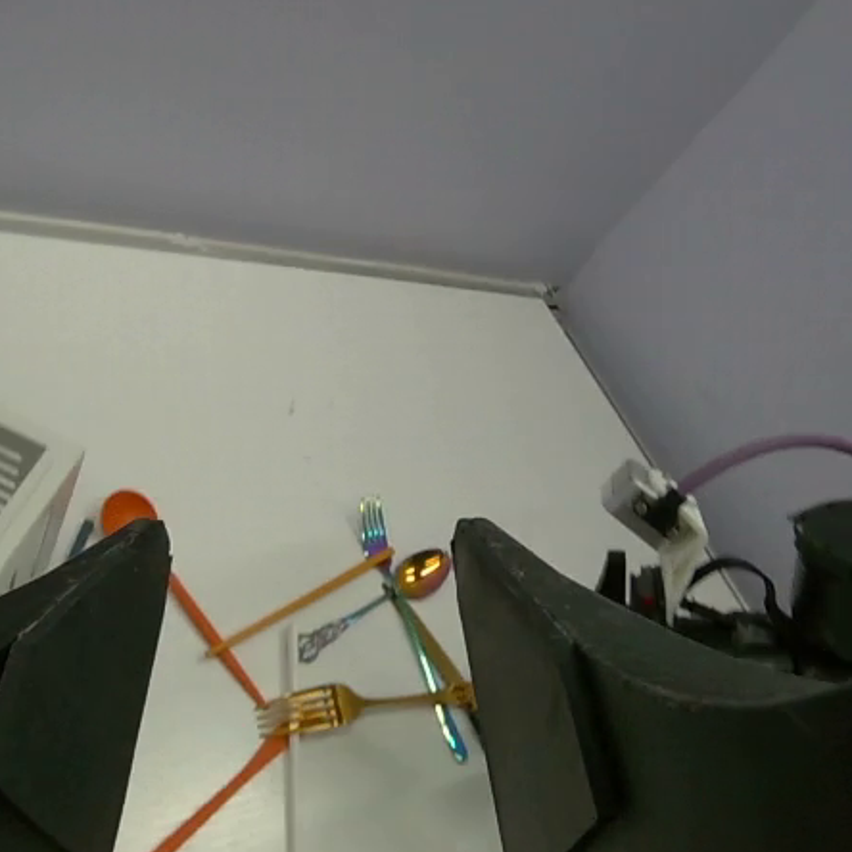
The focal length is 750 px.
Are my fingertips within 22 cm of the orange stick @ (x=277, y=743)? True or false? False
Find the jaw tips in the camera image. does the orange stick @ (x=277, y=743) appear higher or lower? Lower
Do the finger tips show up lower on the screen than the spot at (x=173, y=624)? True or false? False
